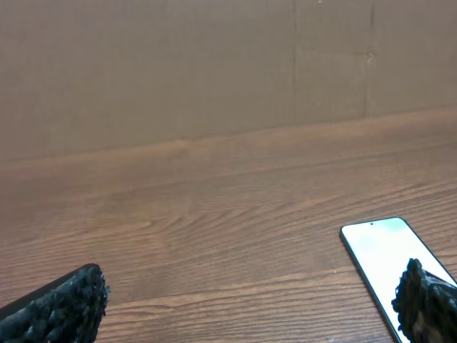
Does the phone at x=384, y=243 lie closer than 20 inches to the tips of the claw?
yes
